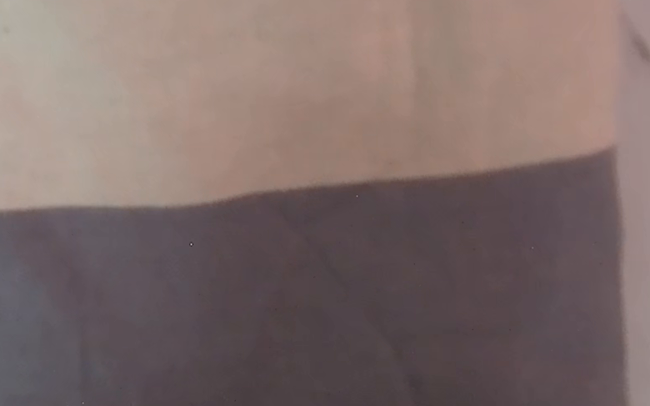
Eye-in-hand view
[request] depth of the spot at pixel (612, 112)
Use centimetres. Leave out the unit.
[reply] 9.5
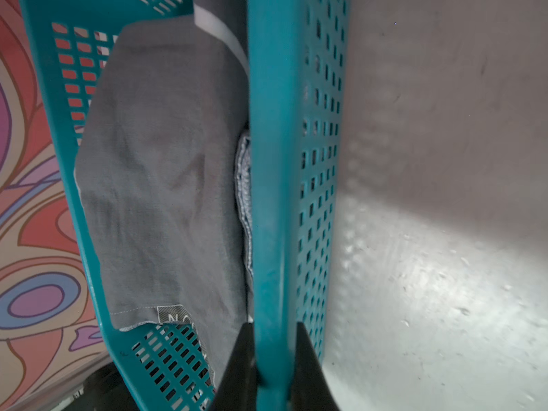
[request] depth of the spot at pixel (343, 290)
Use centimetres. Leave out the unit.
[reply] 16.6
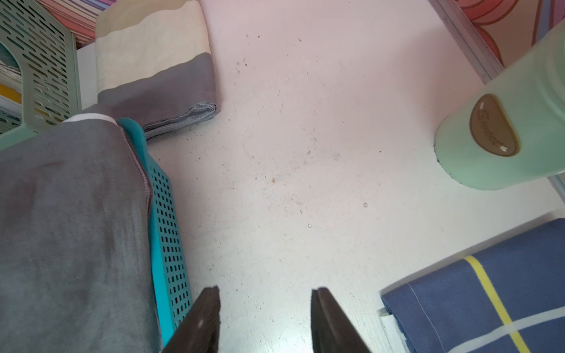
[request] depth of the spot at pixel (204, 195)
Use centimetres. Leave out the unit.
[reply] 32.8
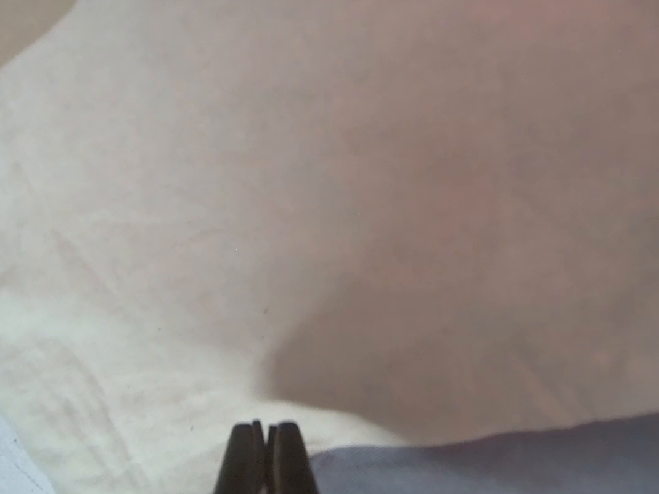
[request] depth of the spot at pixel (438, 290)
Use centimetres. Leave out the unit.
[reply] 10.1
